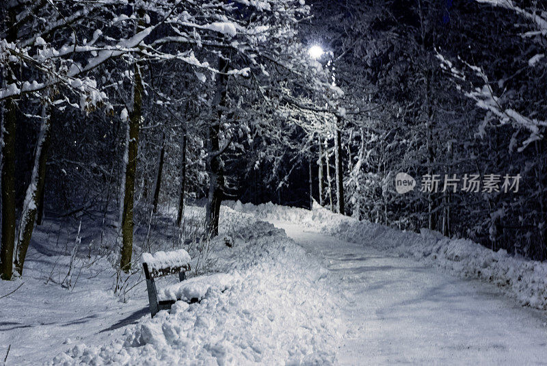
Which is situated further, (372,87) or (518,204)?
(372,87)

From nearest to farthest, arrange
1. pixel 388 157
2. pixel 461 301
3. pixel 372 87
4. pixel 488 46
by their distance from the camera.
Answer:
pixel 461 301 → pixel 488 46 → pixel 372 87 → pixel 388 157

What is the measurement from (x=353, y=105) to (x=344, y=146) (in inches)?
719

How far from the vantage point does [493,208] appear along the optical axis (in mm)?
12984

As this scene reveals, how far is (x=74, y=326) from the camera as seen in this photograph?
5.57 meters

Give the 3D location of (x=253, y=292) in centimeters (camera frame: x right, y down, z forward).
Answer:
(-27, 144, 548)

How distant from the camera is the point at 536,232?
1224 cm

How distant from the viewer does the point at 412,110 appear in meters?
18.8

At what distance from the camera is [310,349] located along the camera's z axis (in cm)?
446

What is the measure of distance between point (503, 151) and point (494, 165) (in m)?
0.59

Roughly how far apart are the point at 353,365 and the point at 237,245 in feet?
29.3

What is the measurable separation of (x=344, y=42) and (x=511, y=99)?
8512 mm

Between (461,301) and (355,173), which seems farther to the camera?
(355,173)

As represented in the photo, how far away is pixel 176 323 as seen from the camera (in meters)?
4.14

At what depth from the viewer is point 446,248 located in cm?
1046

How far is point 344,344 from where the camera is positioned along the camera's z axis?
4938 millimetres

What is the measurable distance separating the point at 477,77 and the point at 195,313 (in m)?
13.2

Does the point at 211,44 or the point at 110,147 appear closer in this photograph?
the point at 211,44

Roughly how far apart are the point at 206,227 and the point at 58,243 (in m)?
4.28

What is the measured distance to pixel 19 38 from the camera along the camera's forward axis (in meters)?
7.02

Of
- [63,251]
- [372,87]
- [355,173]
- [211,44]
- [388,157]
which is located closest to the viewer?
[211,44]

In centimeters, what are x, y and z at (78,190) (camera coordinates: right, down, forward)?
(-791, 30, 1691)

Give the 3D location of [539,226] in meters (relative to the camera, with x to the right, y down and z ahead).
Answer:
(7.08, 1.15, 11.09)
